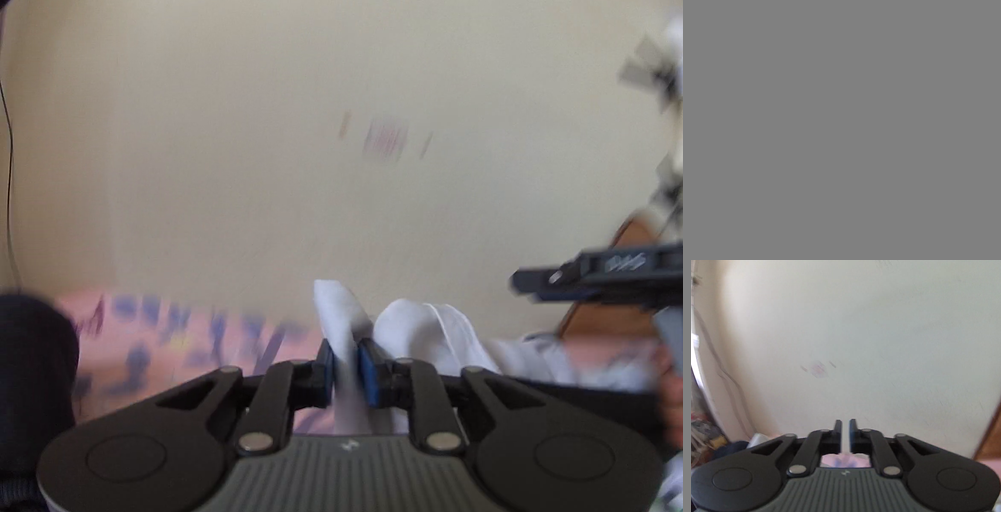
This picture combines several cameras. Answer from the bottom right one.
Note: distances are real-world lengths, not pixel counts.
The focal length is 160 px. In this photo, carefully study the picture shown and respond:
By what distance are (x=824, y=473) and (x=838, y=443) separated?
36 mm

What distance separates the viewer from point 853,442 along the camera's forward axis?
0.090m

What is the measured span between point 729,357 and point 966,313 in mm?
741

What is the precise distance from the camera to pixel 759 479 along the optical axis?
0.044m

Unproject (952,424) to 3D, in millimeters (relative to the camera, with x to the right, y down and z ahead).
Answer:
(189, 68, 228)

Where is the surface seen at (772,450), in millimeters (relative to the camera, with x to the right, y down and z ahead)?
(-38, 34, 71)

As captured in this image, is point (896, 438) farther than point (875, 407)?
No

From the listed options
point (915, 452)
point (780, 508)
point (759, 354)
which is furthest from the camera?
point (759, 354)

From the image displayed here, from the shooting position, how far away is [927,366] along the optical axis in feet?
0.788

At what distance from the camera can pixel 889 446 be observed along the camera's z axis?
0.074 m

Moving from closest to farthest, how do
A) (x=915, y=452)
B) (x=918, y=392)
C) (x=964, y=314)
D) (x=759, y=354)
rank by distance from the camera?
1. (x=915, y=452)
2. (x=964, y=314)
3. (x=918, y=392)
4. (x=759, y=354)

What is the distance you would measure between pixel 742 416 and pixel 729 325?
0.377 meters

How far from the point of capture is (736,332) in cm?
41.7

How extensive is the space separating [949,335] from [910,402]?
0.458ft

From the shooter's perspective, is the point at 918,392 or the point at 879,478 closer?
the point at 879,478

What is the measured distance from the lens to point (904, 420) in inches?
11.28

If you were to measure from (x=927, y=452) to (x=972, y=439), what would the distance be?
0.242 meters

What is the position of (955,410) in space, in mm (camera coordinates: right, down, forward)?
(189, 42, 222)

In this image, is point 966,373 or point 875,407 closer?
point 966,373

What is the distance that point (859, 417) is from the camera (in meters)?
0.346

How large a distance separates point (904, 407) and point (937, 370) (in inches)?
3.72

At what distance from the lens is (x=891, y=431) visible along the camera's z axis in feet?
1.012

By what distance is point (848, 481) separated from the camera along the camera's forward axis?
1.94 inches
